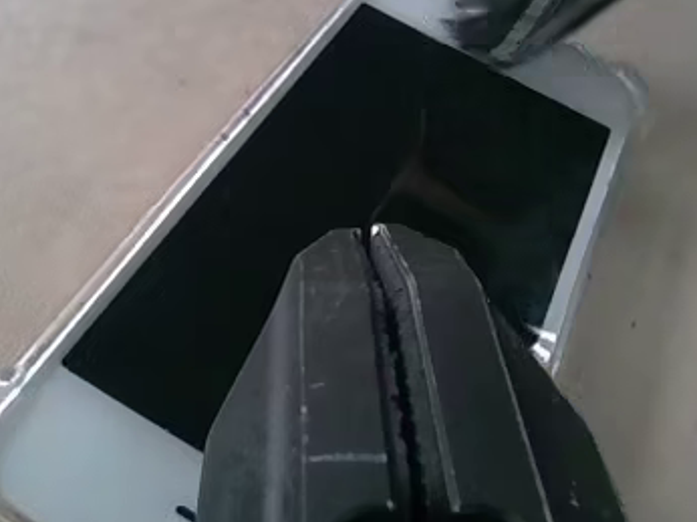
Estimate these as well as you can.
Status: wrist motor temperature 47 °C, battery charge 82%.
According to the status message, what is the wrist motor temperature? 47 °C
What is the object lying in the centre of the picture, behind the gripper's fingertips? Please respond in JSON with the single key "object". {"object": "white smartphone"}
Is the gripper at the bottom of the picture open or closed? Closed
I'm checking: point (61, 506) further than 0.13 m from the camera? no
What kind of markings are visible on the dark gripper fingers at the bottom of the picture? Pale scratches and scuffs
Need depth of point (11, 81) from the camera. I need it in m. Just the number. 0.127
